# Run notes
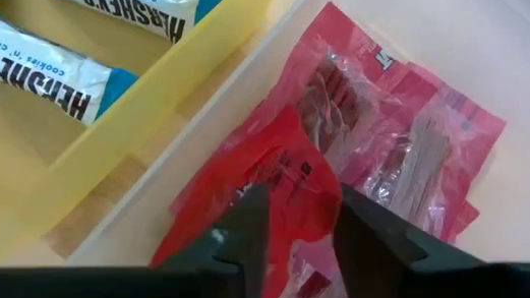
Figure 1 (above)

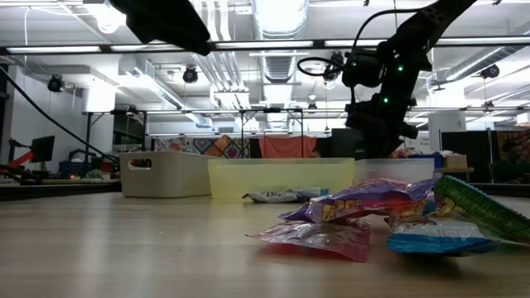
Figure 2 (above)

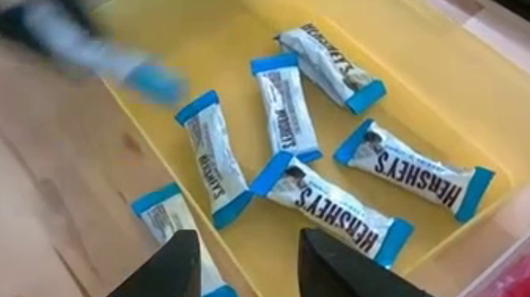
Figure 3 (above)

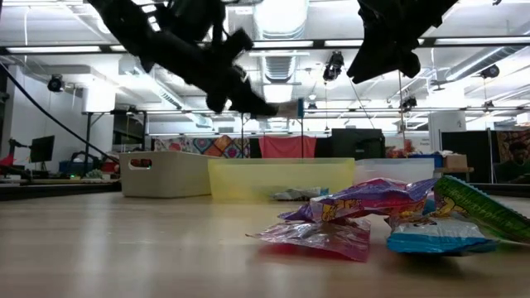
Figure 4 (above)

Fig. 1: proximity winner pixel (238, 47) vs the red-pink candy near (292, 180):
The red-pink candy near (292, 180).
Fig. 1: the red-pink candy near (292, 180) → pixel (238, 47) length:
9 cm.
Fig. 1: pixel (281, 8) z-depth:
16 cm.
